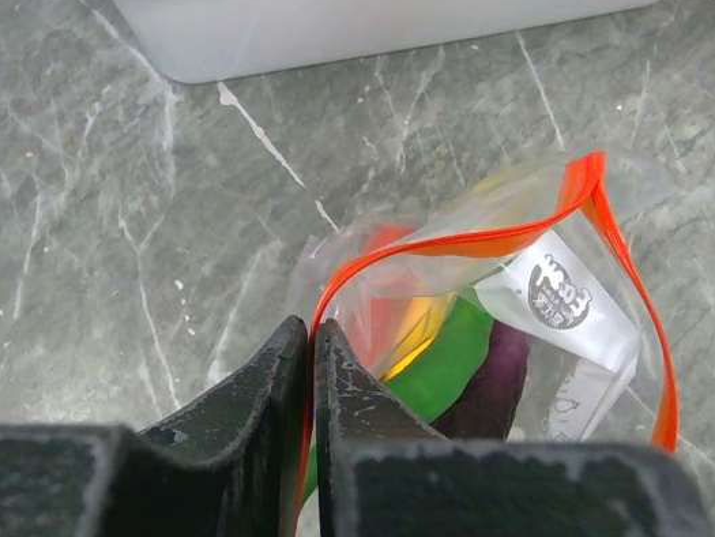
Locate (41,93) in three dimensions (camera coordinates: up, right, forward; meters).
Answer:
(0.121, -0.219, 0.394)

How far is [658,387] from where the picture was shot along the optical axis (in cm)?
35.7

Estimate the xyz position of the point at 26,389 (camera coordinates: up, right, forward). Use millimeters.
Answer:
(-71, -196, 339)

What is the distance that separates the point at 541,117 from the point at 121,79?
29.1 cm

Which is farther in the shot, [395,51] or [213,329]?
[395,51]

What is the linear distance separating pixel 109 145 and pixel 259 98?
105 mm

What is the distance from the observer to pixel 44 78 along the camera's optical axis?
15.65 inches

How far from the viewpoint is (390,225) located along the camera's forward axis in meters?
0.375

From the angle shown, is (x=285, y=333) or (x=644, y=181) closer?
(x=285, y=333)

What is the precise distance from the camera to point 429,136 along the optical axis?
1.302 feet

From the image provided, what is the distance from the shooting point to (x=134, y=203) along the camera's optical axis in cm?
37.4

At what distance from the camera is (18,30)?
1.336 ft

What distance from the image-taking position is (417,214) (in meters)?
0.380

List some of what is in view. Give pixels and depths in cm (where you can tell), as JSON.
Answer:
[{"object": "white label", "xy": [563, 304], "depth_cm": 21.4}, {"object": "zip-top bag", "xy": [440, 290]}]

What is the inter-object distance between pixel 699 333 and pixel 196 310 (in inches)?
12.15

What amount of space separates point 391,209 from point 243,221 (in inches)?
3.77

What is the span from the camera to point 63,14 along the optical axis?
0.413 m

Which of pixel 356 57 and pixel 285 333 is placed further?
pixel 356 57
